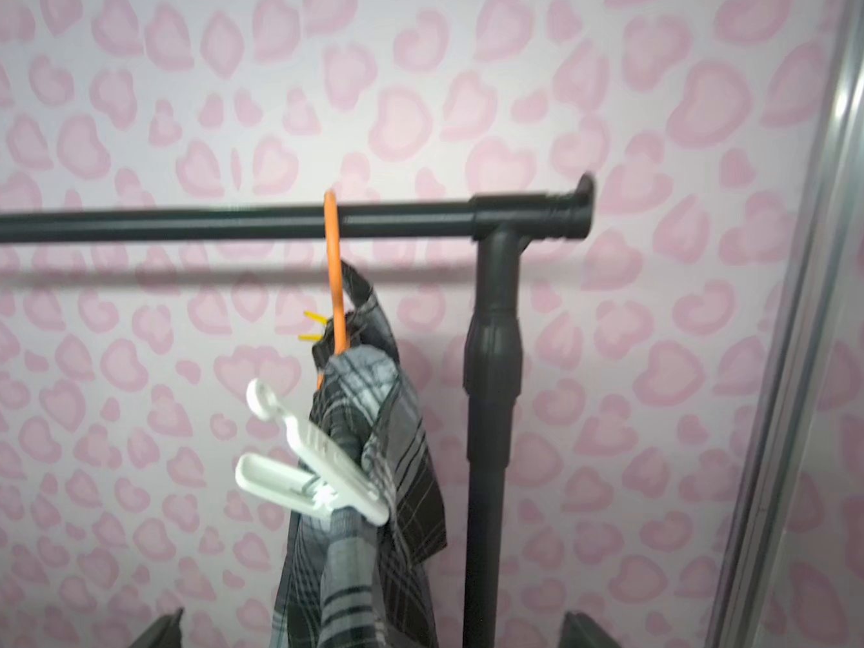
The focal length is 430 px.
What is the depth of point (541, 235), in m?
0.22
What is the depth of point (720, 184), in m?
0.43
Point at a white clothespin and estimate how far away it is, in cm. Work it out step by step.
Pixel: (324, 489)
Edge pixels: (276, 502), (330, 437)
Apparent size = sqrt((330 - 276)^2 + (502 - 437)^2) = 85 px
Physical size: about 3.2 cm
Distance = focal length * physical size / apparent size = 430 * 3.2 / 85 = 16.2 cm
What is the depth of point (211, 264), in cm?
54.6
